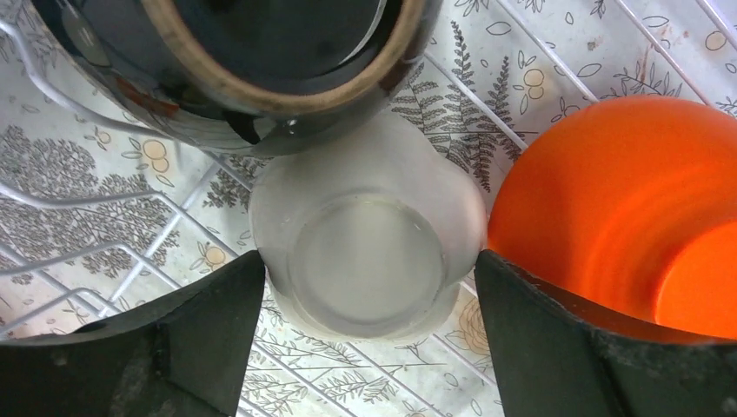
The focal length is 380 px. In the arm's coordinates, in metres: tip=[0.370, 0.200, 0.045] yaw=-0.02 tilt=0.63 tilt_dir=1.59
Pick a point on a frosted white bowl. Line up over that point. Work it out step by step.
Frosted white bowl: at (369, 248)
Where the gripper would land: (370, 258)
Offset right in the picture ~ 0.002 m
Offset up in the picture ~ 0.014 m
Picture right, in the arm's axes = (cos(yaw), sin(yaw)) = (cos(-0.02), sin(-0.02)) = (1.000, -0.020)
Picture up, in the arm's axes = (-sin(yaw), cos(yaw)) = (0.020, 1.000)
Move = offset right * picture right + offset up * picture up = 0.002 * (1.000, -0.020) + 0.014 * (0.020, 1.000) = (0.002, 0.014) m
Goal = tip + move = (0.370, 0.200) + (0.002, 0.014) = (0.372, 0.214) m
Distance to move = sqrt(0.002**2 + 0.014**2) = 0.014 m
Already lined up (within 0.02 m)? 0.014 < 0.02, so yes
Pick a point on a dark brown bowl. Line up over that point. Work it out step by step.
Dark brown bowl: at (261, 52)
Where the gripper would land: (370, 258)
Offset right in the picture ~ -0.016 m
Offset up in the picture ~ 0.067 m
Picture right, in the arm's axes = (cos(yaw), sin(yaw)) = (cos(-0.02), sin(-0.02)) = (1.000, -0.020)
Picture up, in the arm's axes = (-sin(yaw), cos(yaw)) = (0.020, 1.000)
Move = offset right * picture right + offset up * picture up = -0.016 * (1.000, -0.020) + 0.067 * (0.020, 1.000) = (-0.015, 0.067) m
Goal = tip + move = (0.370, 0.200) + (-0.015, 0.067) = (0.355, 0.267) m
Distance to move = sqrt((-0.015)**2 + 0.067**2) = 0.069 m
Already lined up (within 0.02 m)? 0.069 >= 0.02, so no
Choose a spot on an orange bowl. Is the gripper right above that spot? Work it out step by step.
Orange bowl: at (626, 208)
Where the gripper would land: (370, 258)
Offset right in the picture ~ 0.080 m
Offset up in the picture ~ 0.027 m
Picture right, in the arm's axes = (cos(yaw), sin(yaw)) = (cos(-0.02), sin(-0.02)) = (1.000, -0.020)
Picture up, in the arm's axes = (-sin(yaw), cos(yaw)) = (0.020, 1.000)
Move = offset right * picture right + offset up * picture up = 0.080 * (1.000, -0.020) + 0.027 * (0.020, 1.000) = (0.081, 0.025) m
Goal = tip + move = (0.370, 0.200) + (0.081, 0.025) = (0.451, 0.225) m
Distance to move = sqrt(0.081**2 + 0.025**2) = 0.085 m
Lined up (within 0.02 m)? 0.085 >= 0.02, so no
